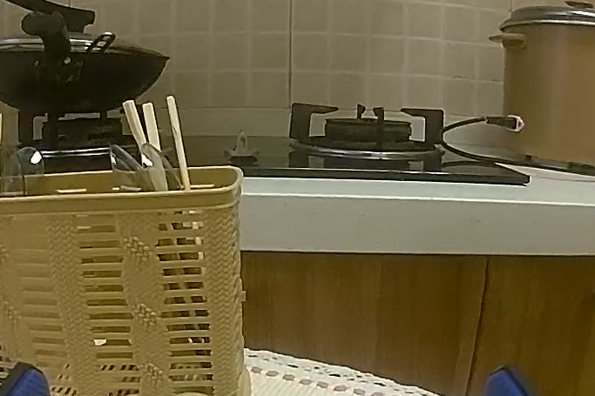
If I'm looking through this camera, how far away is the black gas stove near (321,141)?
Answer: Close to 29.1 inches.
